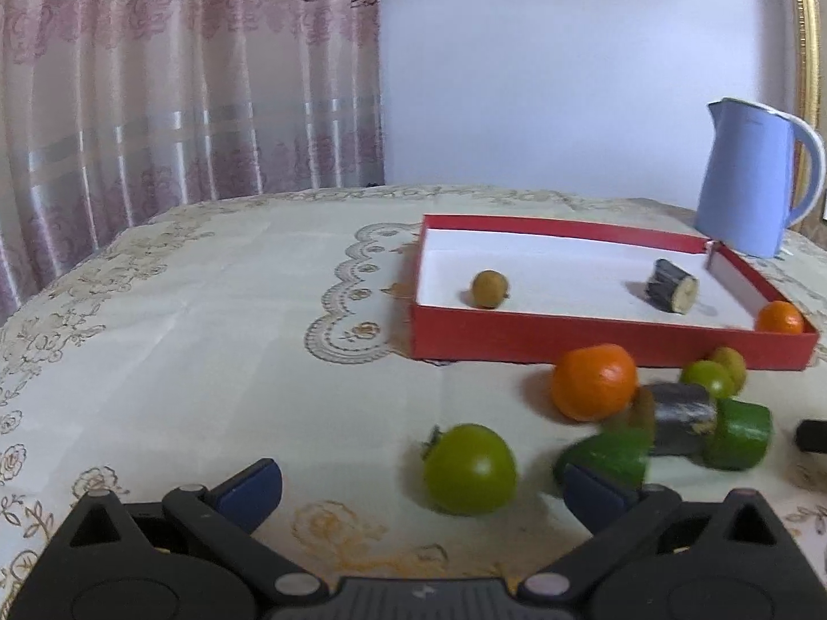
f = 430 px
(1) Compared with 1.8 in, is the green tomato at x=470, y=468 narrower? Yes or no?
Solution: yes
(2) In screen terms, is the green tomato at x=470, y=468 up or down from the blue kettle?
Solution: down
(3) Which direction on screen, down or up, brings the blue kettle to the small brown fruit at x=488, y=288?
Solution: down
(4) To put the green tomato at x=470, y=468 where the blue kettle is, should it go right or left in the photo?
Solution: right
